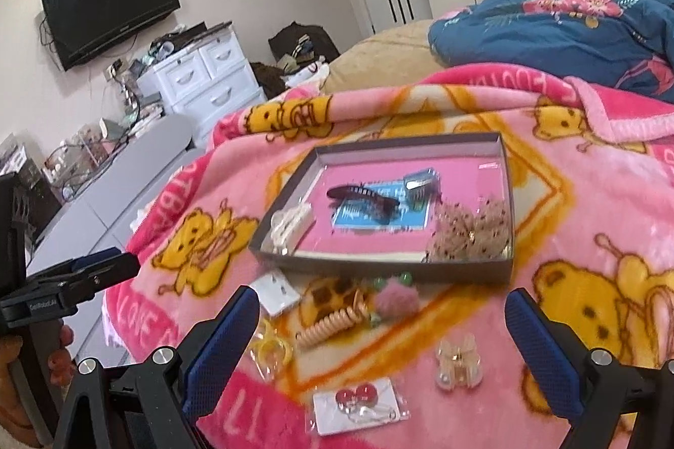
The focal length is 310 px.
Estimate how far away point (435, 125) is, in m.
0.536
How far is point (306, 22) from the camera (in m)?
2.377
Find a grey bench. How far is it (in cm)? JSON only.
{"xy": [126, 177], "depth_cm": 94.5}
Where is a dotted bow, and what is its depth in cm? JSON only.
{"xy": [471, 230], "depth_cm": 31.6}
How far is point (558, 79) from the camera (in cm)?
47.0
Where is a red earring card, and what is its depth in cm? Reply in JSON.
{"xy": [360, 405], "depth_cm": 21.5}
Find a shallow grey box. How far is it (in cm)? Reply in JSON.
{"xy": [385, 266], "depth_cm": 30.0}
